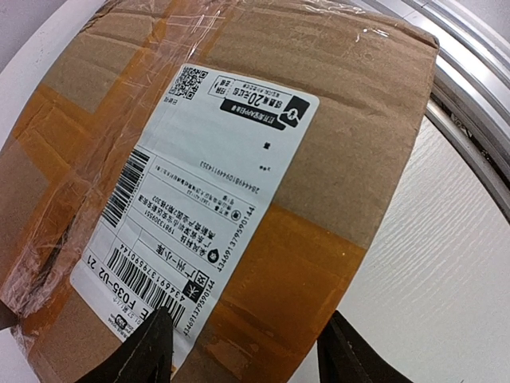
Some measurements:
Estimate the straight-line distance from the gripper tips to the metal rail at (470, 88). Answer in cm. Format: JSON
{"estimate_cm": 20.4}

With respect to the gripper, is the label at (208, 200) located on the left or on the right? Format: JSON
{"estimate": "left"}

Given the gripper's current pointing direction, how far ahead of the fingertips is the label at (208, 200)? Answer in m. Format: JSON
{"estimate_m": 0.024}

